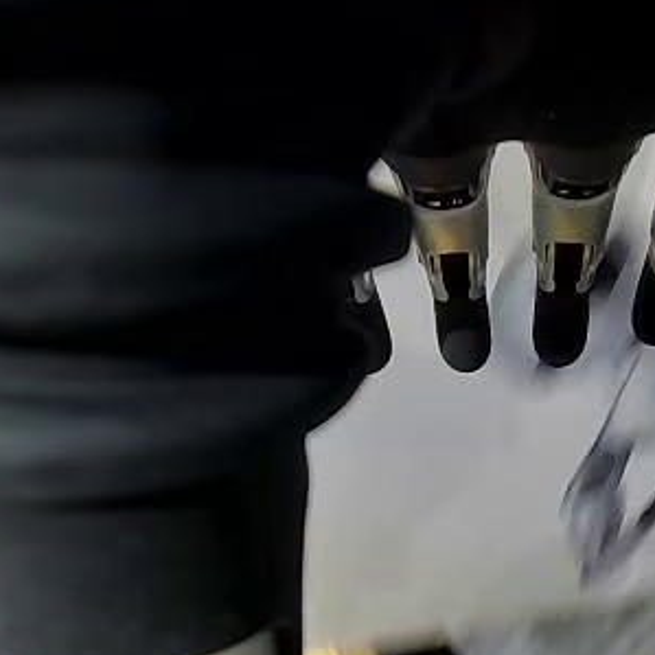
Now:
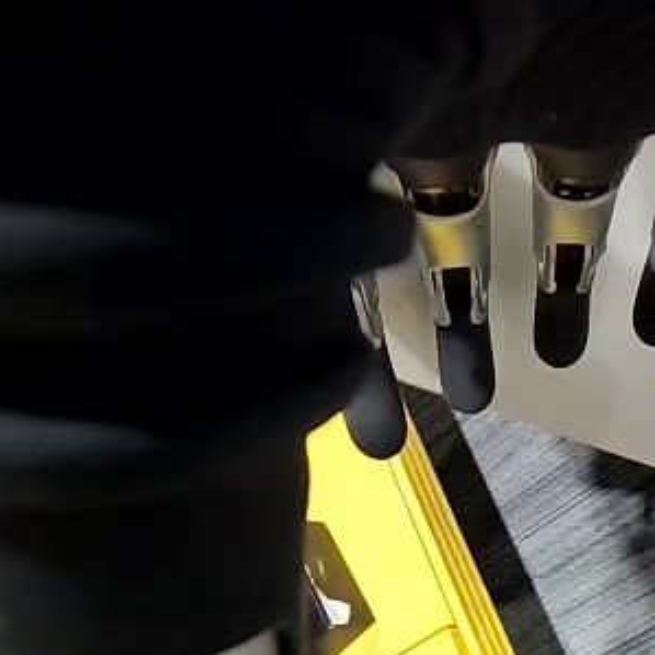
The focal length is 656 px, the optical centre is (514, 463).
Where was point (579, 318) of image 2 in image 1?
on the gripper
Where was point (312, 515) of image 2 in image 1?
out of view
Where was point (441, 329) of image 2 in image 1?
on the gripper
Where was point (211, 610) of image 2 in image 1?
on the gripper
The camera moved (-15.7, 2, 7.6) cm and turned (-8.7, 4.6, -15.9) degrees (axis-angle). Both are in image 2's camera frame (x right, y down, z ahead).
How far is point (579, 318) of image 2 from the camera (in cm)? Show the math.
Same point in image 1: it moves with the camera, so can't triangulate
Estimated depth ≈ 14.8 cm
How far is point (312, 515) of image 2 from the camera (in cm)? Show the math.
Same point in image 1: out of view, so can't triangulate
Estimated depth ≈ 53.5 cm
